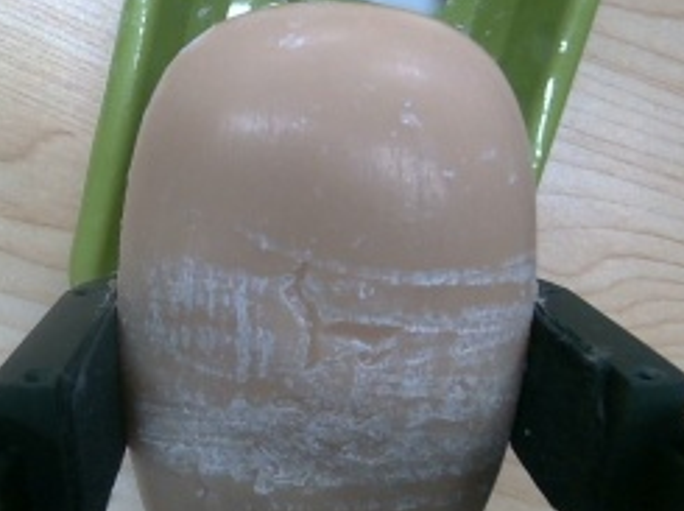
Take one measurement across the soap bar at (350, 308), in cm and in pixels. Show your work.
True size ≈ 5.4 cm
Edges: (118, 308), (531, 308)
Size in pixels = 531 - 118 = 413 px
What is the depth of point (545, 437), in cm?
8.2
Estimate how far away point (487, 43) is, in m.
0.152
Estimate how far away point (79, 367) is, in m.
0.069
